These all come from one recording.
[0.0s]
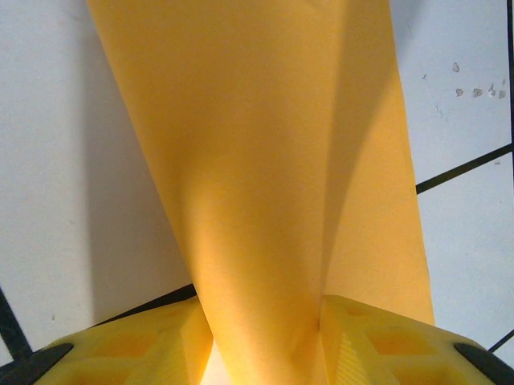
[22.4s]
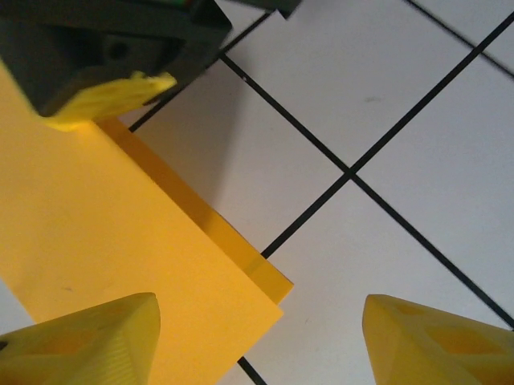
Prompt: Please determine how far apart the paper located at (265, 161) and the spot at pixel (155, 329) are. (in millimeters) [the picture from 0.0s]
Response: Approx. 51 millimetres

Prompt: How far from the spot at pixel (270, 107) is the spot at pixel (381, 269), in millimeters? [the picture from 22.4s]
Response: Approx. 100 millimetres

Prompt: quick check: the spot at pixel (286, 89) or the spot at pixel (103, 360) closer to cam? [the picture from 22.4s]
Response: The spot at pixel (103, 360)

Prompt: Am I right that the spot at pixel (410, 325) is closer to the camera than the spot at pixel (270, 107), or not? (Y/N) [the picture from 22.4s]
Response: Y

